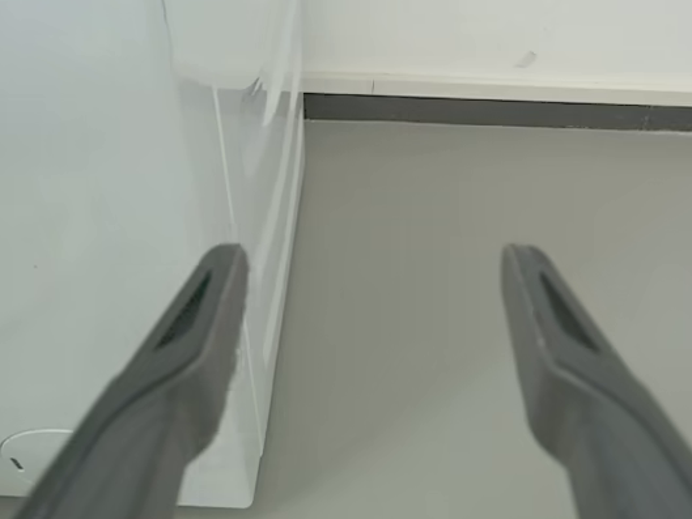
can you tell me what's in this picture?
two grey gripper fingers reach out over a plain grey floor, with a glossy white boxy thing on the left and a white wall with a dark strip along its base behind.
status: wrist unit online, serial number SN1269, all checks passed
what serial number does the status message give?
the serial number is SN1269.
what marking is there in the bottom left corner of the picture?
there's a rounded outline with a small dark slot-like mark inside it.
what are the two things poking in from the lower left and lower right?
the gripper's fingers
For this image, is the camera closer to the dark skirting at 535,114 or not, when compared with point 656,317? (Y/N)
N.
